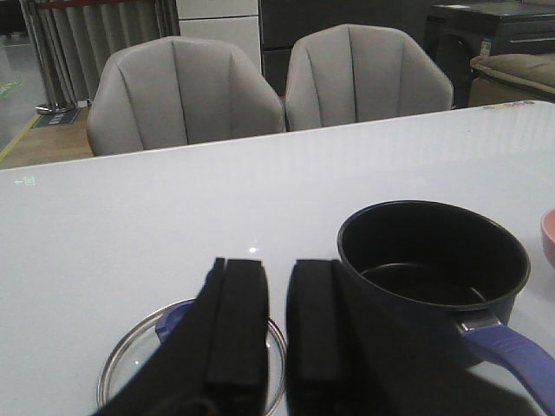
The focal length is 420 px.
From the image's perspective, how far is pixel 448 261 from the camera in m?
0.479

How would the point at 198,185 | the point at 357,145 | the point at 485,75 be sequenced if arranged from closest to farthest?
1. the point at 198,185
2. the point at 357,145
3. the point at 485,75

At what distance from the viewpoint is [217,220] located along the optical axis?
63.4 cm

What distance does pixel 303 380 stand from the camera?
0.255ft

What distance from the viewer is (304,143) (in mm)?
891

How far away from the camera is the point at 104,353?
423 millimetres

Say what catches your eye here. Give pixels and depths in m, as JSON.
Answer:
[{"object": "pot", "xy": [434, 261], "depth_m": 0.491}, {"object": "lid", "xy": [129, 363], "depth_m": 0.410}]

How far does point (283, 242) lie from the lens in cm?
57.6

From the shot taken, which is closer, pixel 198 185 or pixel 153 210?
pixel 153 210

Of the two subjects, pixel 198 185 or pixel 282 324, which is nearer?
pixel 282 324

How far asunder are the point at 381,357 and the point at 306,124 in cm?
112.9

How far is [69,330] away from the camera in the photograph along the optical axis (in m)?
0.451

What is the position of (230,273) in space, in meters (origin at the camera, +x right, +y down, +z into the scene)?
(-0.012, 0.020, 0.102)

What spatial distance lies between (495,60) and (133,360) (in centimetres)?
188.8

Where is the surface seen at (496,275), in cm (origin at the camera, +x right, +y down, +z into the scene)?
(21.5, 8.5, 42.3)

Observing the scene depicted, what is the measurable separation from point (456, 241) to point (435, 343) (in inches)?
5.69

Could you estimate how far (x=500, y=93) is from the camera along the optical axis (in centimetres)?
176.5
